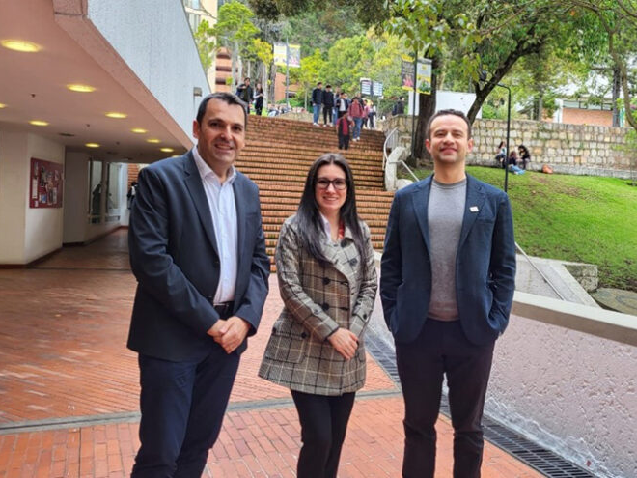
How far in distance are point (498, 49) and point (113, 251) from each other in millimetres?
11762

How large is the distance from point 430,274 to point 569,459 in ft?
6.05

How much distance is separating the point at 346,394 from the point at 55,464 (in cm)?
187

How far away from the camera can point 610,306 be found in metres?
10.5

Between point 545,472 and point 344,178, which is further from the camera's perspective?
point 545,472

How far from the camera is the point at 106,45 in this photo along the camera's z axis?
152 inches

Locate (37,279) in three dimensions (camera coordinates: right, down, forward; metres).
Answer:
(-5.06, 0.73, 9.90)

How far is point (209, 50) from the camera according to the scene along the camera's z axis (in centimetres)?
2965

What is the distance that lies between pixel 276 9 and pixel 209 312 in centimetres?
1710

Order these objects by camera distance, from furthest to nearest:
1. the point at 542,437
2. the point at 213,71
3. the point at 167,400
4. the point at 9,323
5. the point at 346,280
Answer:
the point at 213,71 > the point at 9,323 > the point at 542,437 > the point at 346,280 > the point at 167,400

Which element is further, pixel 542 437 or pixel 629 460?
pixel 542 437

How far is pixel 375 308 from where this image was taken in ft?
20.1

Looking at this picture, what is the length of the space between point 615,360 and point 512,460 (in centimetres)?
88

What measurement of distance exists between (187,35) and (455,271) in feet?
26.4

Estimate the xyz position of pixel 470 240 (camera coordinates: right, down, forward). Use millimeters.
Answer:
(665, 8, 2368)

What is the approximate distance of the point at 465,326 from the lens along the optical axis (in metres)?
2.33

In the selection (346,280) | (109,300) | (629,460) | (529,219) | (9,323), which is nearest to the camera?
(346,280)

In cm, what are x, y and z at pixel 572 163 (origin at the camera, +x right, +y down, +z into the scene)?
(1148, -340, 2434)

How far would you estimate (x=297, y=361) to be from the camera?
229cm

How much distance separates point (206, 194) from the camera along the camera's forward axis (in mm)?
2158

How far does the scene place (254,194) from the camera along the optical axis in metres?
2.39

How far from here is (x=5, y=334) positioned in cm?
604

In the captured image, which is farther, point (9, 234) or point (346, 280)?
point (9, 234)
